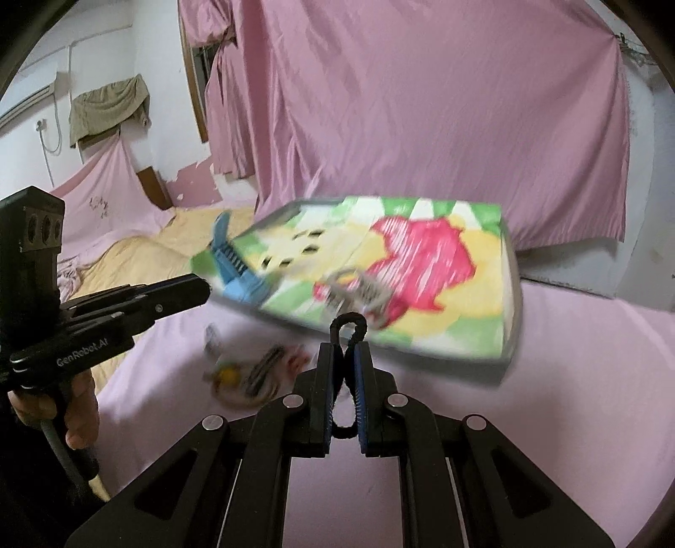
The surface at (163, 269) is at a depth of 1.034 metres.
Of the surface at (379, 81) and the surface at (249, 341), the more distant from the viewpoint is the surface at (379, 81).
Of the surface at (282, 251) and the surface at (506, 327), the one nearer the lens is the surface at (506, 327).
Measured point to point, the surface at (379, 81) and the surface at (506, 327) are 0.913 metres apart.
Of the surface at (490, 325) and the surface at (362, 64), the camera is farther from the surface at (362, 64).
